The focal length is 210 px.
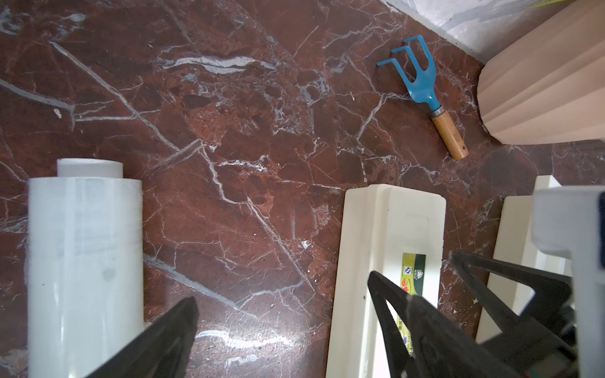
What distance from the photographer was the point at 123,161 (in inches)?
8.48

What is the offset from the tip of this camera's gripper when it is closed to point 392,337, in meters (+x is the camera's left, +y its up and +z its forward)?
(-0.064, -0.048, 0.054)

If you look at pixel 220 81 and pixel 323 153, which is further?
pixel 323 153

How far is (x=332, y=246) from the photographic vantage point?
0.284 metres

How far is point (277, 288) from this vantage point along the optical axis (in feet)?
0.849

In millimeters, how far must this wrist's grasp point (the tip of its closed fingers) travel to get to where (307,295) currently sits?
192

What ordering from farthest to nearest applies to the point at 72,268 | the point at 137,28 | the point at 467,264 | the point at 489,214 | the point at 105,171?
the point at 489,214, the point at 137,28, the point at 467,264, the point at 105,171, the point at 72,268

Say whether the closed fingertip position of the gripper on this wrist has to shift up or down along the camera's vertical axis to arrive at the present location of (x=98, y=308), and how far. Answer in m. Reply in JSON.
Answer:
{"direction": "down", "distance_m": 0.035}

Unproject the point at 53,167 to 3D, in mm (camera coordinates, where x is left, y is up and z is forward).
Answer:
(232, 18, 198)

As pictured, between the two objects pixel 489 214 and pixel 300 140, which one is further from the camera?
pixel 489 214

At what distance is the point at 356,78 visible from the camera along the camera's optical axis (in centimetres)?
30.4

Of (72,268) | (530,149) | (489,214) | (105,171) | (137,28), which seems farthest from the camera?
(530,149)

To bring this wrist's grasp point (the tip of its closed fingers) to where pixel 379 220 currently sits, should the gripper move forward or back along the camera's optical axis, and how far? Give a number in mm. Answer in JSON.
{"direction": "forward", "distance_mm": 112}

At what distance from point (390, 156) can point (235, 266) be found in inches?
10.07

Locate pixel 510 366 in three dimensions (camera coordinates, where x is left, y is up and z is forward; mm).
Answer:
(-98, -79, 100)

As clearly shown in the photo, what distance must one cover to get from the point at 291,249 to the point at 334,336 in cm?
11.6

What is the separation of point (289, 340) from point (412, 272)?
0.167 metres

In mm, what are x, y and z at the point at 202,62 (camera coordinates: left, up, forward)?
(112, 133, 240)

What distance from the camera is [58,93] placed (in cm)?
20.0

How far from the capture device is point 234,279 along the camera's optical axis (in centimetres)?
24.4

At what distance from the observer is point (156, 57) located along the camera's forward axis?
8.91 inches

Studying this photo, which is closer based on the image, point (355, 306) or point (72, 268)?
point (72, 268)

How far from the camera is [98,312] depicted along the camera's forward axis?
0.528ft

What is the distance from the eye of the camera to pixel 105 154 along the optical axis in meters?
0.211

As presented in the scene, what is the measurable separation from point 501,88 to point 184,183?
0.477m

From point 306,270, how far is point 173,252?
6.08 inches

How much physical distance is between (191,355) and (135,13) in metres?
0.344
